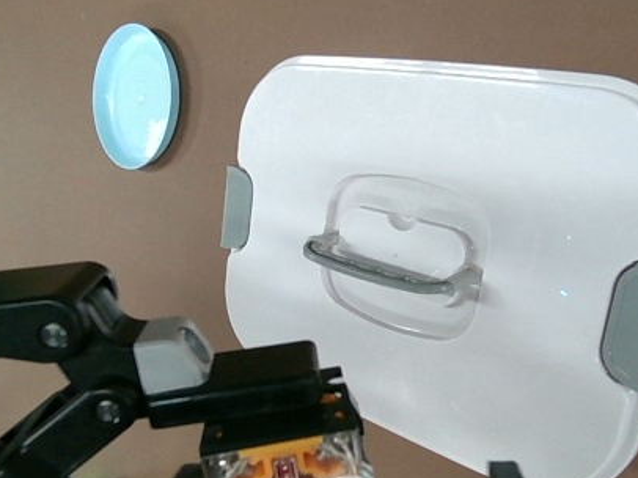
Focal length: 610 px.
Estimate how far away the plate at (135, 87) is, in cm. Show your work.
Real size ~ 18.5 cm
Opposite edges: (135, 24), (135, 169)
Size in the image = 169 - 24 = 145 px
Depth = focal length * real size / size in the image = 610 * 18.5 / 145 = 77.8 cm
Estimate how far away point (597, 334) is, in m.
0.317
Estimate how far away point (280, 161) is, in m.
0.439
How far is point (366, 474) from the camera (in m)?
0.136
